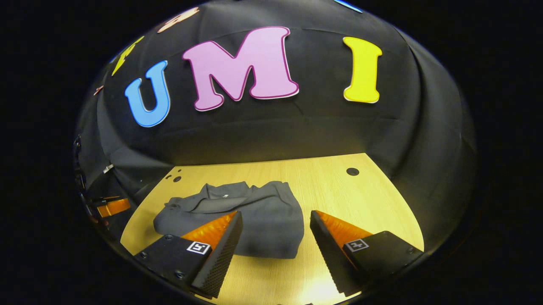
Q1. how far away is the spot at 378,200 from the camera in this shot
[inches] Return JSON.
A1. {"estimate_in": 12}

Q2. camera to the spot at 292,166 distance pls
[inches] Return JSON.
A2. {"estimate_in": 22}

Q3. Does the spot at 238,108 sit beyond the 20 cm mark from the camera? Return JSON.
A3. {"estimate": true}

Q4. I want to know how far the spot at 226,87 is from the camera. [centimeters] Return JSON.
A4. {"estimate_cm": 35}

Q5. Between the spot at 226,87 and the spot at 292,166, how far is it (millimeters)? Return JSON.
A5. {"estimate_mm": 419}

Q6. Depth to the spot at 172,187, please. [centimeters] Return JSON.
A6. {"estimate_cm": 51}

